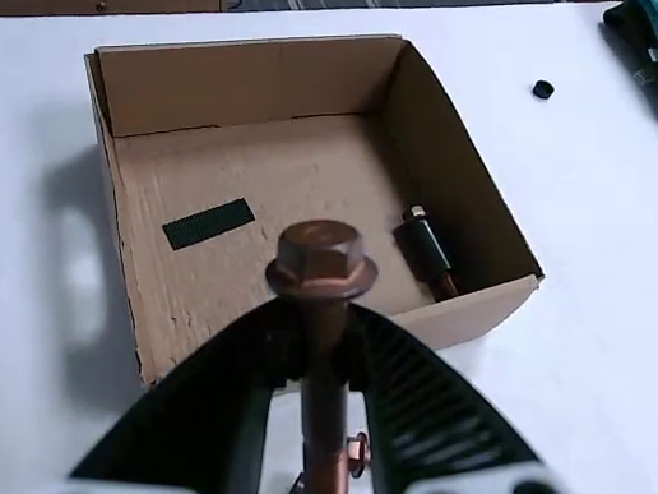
1. Estimate how far from the lens the cardboard box seen at (x=249, y=61) is.
a) 181 mm b) 340 mm
b)
2. How far away does the spot at (x=366, y=102) sit from the point where this was shot?
a) 210 mm b) 403 mm
b)
3. i need the depth for the copper bolt seen at (x=320, y=271)
a) 102 mm b) 48 mm
a)
4. Tell me if the spot at (x=214, y=206) is nearer to the camera than 230 mm.
a) No b) Yes
a)
5. how far away is the cardboard box seen at (x=249, y=61) from the copper bolt seen at (x=320, y=271)
a) 2620 mm b) 1225 mm c) 268 mm d) 573 mm
c)
